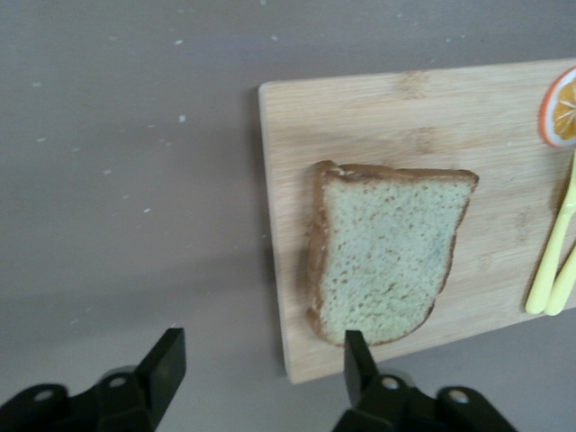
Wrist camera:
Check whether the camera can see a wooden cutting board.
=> yes
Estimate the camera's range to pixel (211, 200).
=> 23cm
